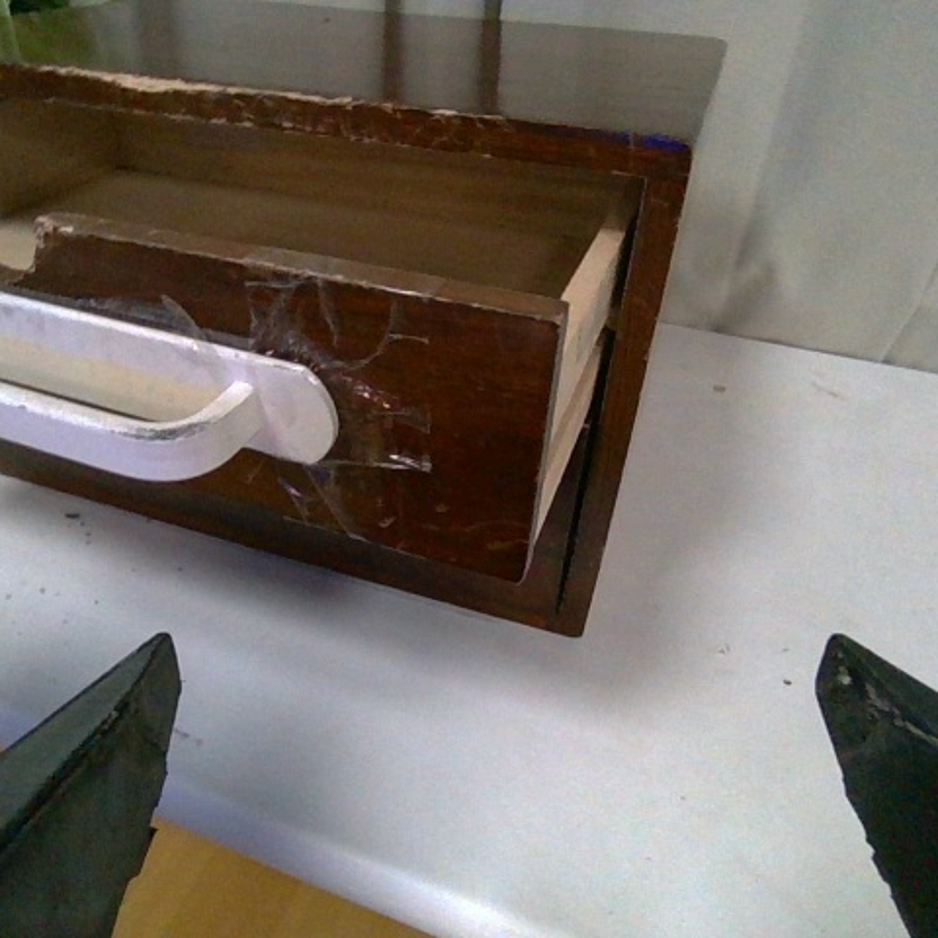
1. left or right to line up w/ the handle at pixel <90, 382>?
Left
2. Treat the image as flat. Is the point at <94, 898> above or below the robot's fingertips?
Below
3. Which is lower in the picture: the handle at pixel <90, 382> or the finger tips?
The finger tips
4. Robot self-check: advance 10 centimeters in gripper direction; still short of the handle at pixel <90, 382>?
Yes
